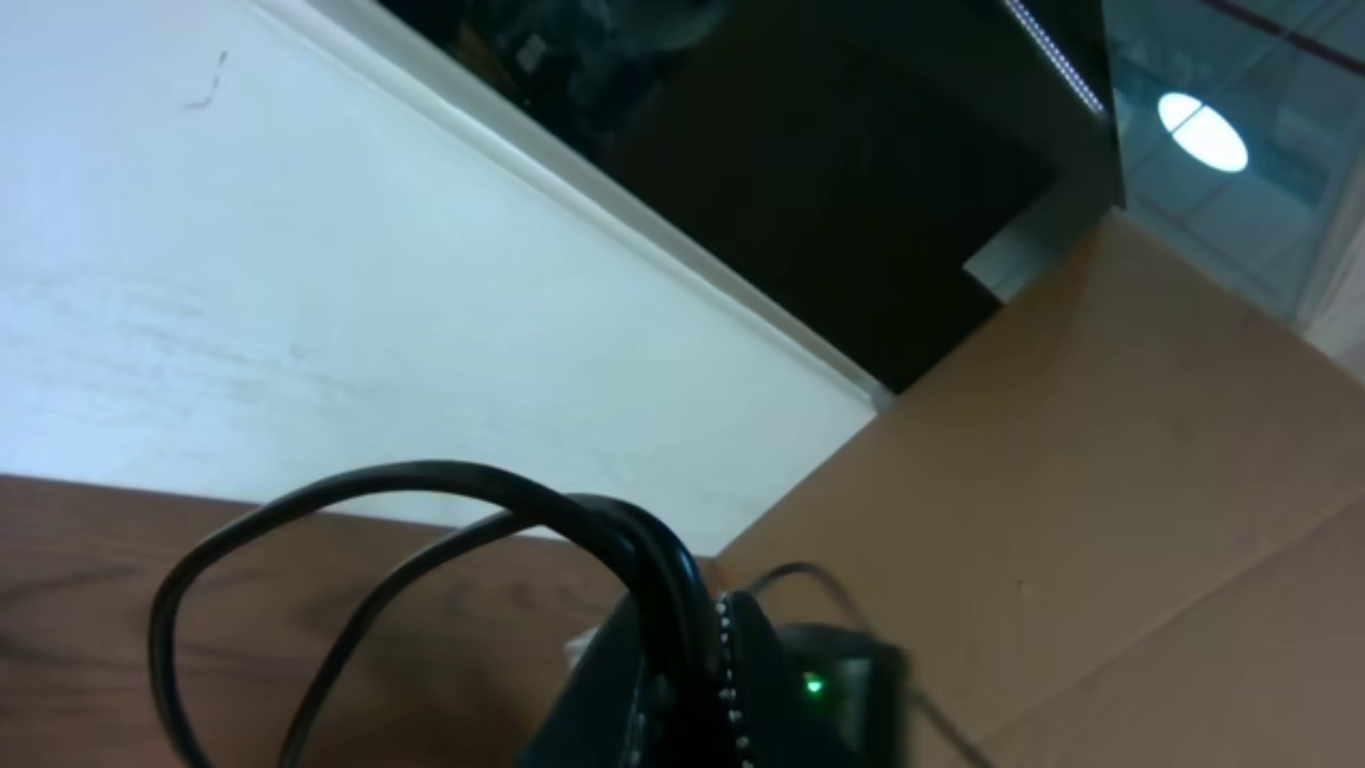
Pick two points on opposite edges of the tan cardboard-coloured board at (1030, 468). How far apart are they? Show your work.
Physical size ≈ 40.8 cm
Edges: (941, 365), (1164, 623)
Size in the image = √((1164 − 941)² + (623 − 365)²) = 341 px
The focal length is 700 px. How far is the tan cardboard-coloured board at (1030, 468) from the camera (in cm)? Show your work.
Depth = focal length × physical size ÷ size in the image = 700 × 40.8 ÷ 341 = 83.8 cm
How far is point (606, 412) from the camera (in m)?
0.704
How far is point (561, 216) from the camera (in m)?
0.502
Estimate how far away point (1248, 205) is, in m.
2.198
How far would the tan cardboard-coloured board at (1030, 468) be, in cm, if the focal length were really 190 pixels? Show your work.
Depth = focal length × physical size ÷ size in the image = 190 × 40.8 ÷ 341 = 22.7 cm
